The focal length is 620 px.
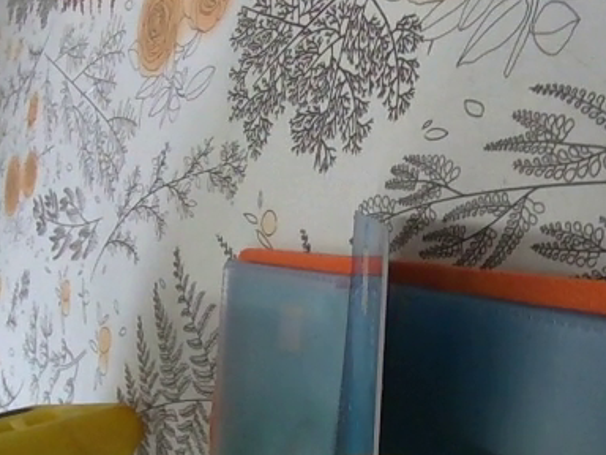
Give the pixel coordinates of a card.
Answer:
(365,354)

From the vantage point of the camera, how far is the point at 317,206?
0.16 m

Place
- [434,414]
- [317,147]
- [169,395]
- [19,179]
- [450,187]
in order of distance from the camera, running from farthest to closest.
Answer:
[19,179] → [169,395] → [317,147] → [450,187] → [434,414]

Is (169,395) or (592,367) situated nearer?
(592,367)

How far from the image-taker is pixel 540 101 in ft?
0.35

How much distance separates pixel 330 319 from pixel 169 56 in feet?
0.49

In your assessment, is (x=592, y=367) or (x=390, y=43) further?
(x=390, y=43)

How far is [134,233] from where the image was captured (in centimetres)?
24.7

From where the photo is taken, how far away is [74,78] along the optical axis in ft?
1.07

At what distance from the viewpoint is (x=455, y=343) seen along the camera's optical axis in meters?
0.10

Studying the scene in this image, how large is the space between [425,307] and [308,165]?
6.6 cm

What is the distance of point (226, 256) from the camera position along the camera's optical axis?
190 millimetres

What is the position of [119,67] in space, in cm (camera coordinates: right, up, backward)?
(-7.8, 6.9, -27.7)

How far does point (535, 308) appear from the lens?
3.34 inches

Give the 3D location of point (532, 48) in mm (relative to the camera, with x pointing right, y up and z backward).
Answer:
(42, 33, -110)

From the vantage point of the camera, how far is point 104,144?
0.929 feet

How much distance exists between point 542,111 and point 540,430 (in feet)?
0.18

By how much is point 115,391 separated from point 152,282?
52mm
